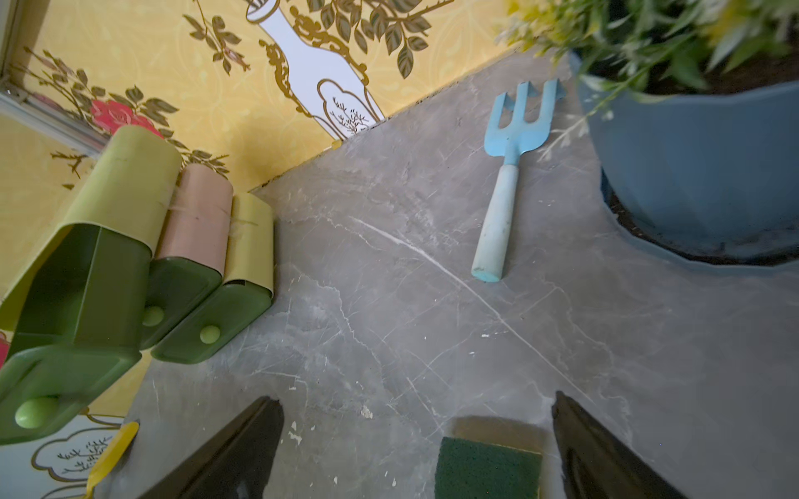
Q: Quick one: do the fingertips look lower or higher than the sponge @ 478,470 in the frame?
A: Higher
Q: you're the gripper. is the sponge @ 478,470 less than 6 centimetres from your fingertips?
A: No
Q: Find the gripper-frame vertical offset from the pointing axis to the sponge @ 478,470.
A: 11.0 centimetres down
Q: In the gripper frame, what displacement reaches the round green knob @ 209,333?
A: 29.2 centimetres left, 19.5 centimetres down, 25.1 centimetres forward
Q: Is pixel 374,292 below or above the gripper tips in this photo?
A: Above
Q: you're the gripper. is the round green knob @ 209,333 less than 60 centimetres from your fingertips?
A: Yes
